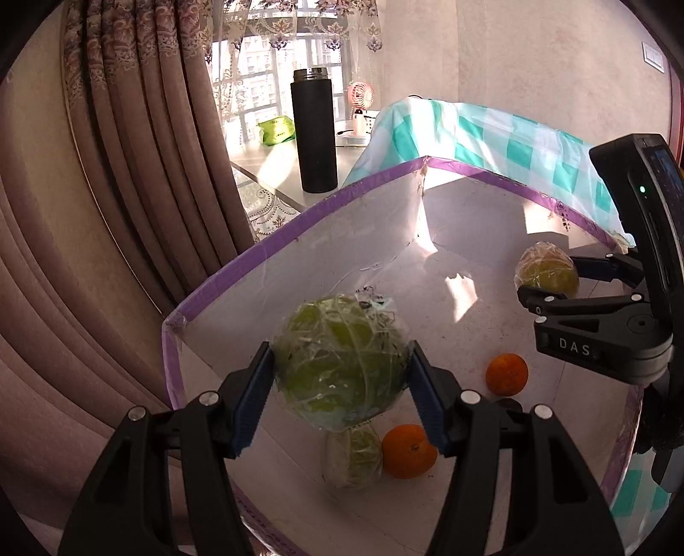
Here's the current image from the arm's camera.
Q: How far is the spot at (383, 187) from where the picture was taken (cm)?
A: About 24.5 centimeters from the camera.
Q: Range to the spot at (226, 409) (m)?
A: Estimated at 0.069 meters.
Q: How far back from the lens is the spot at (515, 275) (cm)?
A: It's 18.5 centimeters away.
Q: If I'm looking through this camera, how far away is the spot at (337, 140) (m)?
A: 0.697 meters from the camera.
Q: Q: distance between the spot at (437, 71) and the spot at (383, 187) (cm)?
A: Close to 82.8 centimeters.
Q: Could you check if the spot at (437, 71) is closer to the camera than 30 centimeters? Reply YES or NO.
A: NO
